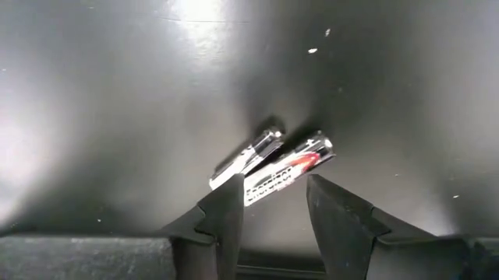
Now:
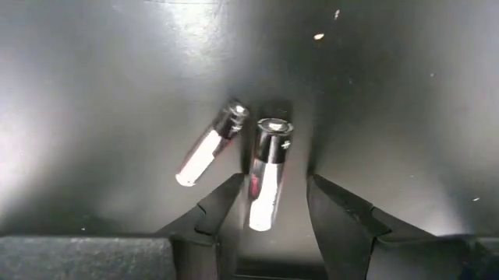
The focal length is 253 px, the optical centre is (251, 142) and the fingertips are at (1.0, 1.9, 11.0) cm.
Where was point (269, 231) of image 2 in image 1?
[270, 225]
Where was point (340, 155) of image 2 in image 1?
[335, 156]
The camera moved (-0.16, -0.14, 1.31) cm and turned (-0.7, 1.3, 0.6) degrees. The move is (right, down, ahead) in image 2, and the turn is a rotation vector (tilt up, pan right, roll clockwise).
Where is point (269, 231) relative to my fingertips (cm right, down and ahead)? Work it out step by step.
Same point in image 1: (270, 225)
Lens distortion: small
With the camera's turn undone = (270, 225) rotated by (0.7, -1.3, -0.6) degrees = (265, 221)
Parallax in y = 221 - 231 = -10 px
Pixels from centre = 221 - 142 = 79 px
Depth = (focal length * move down - pixels from centre * move ahead) / parallax = (253 * (-0.14) - 79 * 1.31) / (-10) = (-35.42 - 103.49) / (-10) = -138.91 / (-10) = 13.9 cm
Right of the camera = (x - centre x) * depth / focal length = (269 - 251) * 13.9 / 253 = 1.0 cm
Down from the camera = (y - centre y) * depth / focal length = (231 - 142) * 13.9 / 253 = 4.9 cm
Offset = (right, down, depth) - fingertips = (1.0, 4.9, 13.9) - (1.0, 1.9, 11.0) = (0.0, 3.0, 2.9) cm
Between the fingers? no
